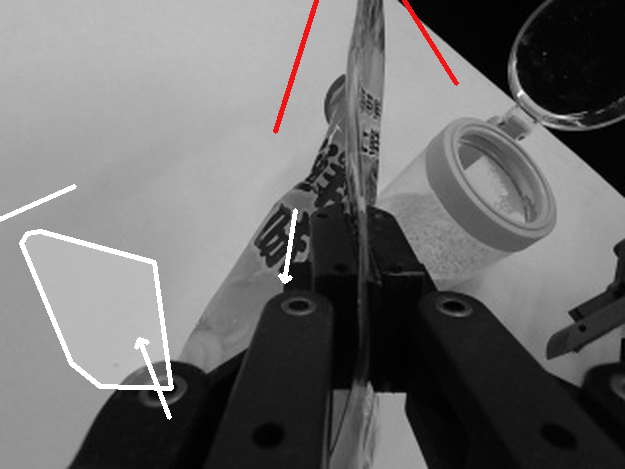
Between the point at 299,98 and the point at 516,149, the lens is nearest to the point at 516,149.
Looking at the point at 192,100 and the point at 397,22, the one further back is the point at 397,22.
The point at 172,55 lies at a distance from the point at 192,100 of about 42 mm.
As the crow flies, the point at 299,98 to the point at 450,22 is 456 mm.
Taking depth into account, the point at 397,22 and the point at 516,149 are 281 mm apart.
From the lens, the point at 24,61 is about 242 mm away.
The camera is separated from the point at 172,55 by 296 mm.
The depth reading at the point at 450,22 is 660 mm.
